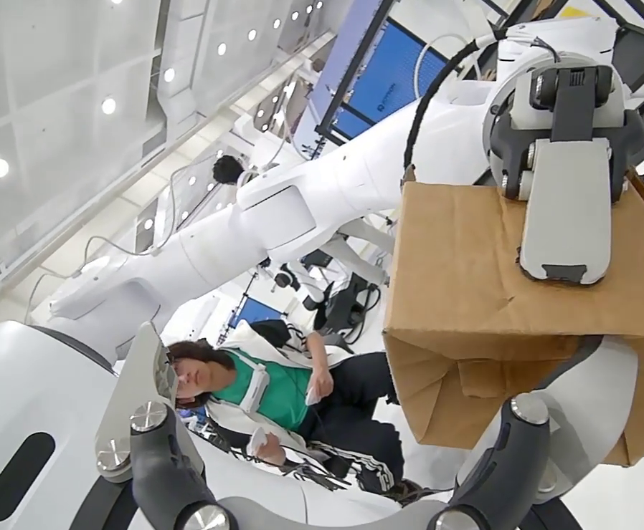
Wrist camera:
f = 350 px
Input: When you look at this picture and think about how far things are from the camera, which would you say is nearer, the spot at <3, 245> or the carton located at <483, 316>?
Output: The carton located at <483, 316>.
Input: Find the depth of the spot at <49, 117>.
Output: 379 cm.
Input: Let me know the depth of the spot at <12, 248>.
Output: 419 cm.
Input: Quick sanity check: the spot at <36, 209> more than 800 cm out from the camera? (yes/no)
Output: No.
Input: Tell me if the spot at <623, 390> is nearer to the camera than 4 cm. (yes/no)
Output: No.
